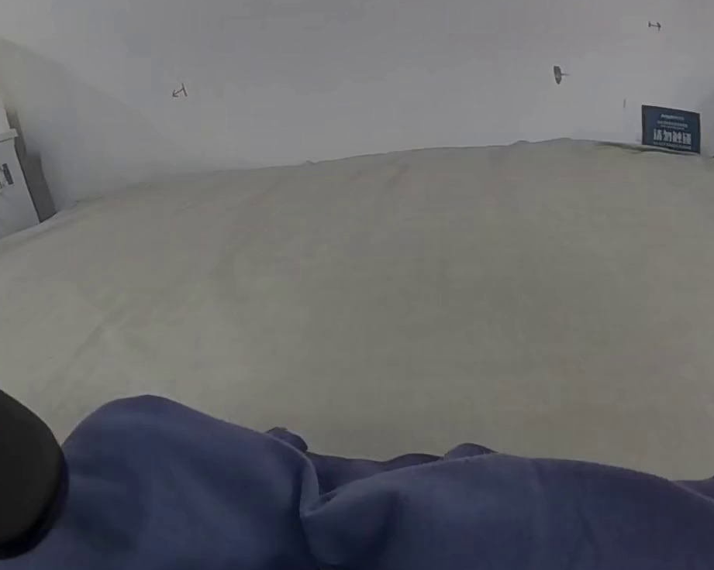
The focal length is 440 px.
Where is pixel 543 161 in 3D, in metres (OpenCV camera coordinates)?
(0.314, -0.220, 0.703)

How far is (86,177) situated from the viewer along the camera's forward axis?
129.2 cm

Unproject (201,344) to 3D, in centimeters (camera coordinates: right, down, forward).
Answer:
(-9.7, 3.5, 26.4)

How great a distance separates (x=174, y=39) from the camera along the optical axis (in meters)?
1.066

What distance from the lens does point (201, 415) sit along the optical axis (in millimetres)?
150

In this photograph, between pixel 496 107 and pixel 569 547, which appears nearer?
pixel 569 547

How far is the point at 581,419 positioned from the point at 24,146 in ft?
5.847

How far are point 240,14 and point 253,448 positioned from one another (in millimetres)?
1206

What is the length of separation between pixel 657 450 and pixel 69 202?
168.7cm

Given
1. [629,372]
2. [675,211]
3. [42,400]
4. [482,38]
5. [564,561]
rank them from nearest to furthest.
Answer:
[564,561] < [629,372] < [42,400] < [675,211] < [482,38]

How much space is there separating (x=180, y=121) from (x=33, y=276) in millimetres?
804

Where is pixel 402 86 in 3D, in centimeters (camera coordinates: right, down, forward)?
(11.6, -49.8, 104.2)

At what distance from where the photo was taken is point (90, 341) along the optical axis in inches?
11.41

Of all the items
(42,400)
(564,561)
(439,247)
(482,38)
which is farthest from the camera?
(482,38)

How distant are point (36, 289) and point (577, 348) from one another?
55.5cm

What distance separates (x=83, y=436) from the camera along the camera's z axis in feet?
0.466

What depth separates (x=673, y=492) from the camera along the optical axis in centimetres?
11.0

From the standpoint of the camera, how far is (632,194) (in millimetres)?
473

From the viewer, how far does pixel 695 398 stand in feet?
0.559

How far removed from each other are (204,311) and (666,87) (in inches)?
47.23

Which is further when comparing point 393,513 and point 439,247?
point 439,247

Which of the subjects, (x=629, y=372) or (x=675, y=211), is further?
(x=675, y=211)

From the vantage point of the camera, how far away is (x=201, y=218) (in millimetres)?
580
